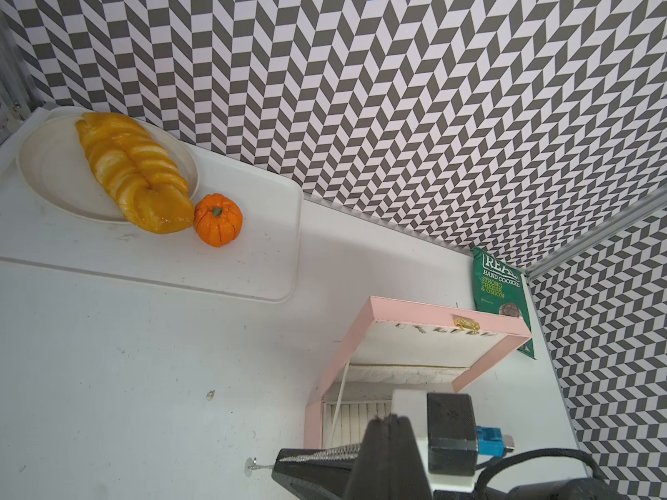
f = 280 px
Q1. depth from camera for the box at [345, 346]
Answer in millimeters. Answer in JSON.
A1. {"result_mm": 340}

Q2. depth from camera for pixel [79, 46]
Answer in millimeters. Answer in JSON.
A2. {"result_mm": 470}

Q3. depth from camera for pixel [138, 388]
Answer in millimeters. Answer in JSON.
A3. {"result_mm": 374}

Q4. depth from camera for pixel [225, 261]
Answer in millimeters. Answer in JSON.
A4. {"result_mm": 498}

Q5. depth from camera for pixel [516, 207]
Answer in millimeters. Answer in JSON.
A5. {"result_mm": 645}

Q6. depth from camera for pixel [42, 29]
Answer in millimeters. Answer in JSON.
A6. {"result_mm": 453}

